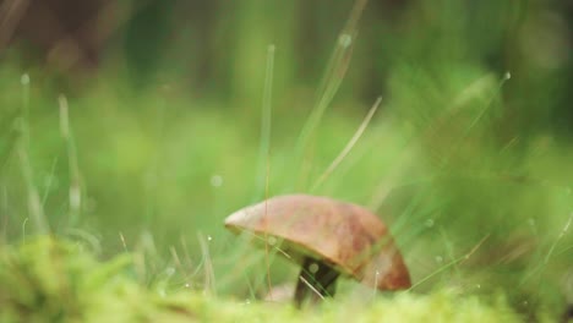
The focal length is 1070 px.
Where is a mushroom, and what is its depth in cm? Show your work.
Pixel: (326, 244)
Edges: (235, 212), (409, 275)
Apparent size = sqrt((409 - 235)^2 + (275 - 212)^2) = 185 px
Actual size: about 6.4 cm
Distance = focal length * actual size / apparent size = 1070 * 6.4 / 185 = 37.0 cm
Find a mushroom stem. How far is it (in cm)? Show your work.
Pixel: (315, 282)
Edges: (298, 306), (326, 264)
Apparent size = sqrt((326 - 298)^2 + (306 - 264)^2) = 50 px
Actual size: about 1.9 cm
Distance = focal length * actual size / apparent size = 1070 * 1.9 / 50 = 40.7 cm
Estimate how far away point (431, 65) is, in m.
0.421
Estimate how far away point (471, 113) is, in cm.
39.0
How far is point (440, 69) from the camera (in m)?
0.421
